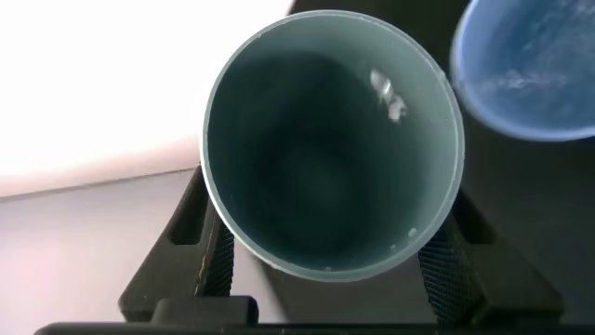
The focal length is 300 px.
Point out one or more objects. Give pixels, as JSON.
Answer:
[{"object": "teal-green tumbler", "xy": [331, 140]}]

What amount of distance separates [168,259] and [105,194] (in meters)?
0.55

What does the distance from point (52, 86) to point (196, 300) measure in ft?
1.37

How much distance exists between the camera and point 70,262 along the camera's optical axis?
0.47 m

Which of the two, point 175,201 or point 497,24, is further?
point 175,201

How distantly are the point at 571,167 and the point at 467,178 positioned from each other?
6.4 cm

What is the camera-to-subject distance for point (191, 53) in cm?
37.4

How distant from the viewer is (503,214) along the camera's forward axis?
0.22 m

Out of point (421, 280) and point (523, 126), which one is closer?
point (523, 126)

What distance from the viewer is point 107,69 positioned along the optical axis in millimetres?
359

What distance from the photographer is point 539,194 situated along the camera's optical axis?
20.4cm

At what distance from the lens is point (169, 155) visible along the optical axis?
1.766 ft

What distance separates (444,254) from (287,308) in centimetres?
44.1

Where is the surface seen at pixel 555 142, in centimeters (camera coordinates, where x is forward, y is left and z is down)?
(19.5, -17.3, -1.5)

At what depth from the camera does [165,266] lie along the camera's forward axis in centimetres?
7.5

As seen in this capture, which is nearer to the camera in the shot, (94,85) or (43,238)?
(94,85)

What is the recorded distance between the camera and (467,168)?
240mm

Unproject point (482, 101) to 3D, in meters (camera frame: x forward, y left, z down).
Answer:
(0.145, -0.093, -0.031)
